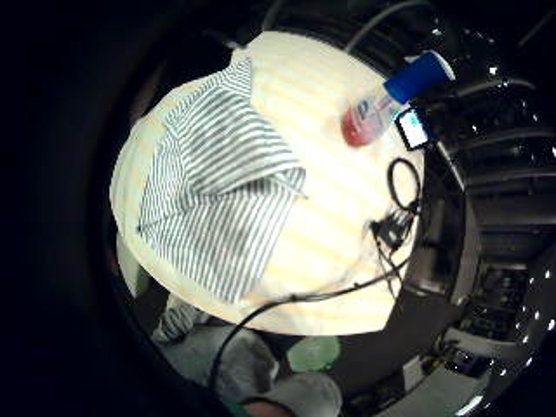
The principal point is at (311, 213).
(1) Using depth, how far is pixel x=337, y=256 from pixel x=280, y=226? No need to be exact.
Solution: About 129mm
(2) Using depth, how far is pixel x=266, y=251 from pixel x=329, y=237? No need to be exact.
Solution: About 118mm
(3) Using depth, how far is pixel x=211, y=273 from pixel x=235, y=230? No need to be exact.
Solution: About 95mm
(4) Pixel x=235, y=230 — depth? No need to be exact.
Solution: About 198mm
(5) What depth does the camera see pixel x=329, y=237 at? No need to be exact.
Solution: About 251mm
(6) Given 100mm, is pixel x=211, y=273 nearer the camera than that?
Solution: No
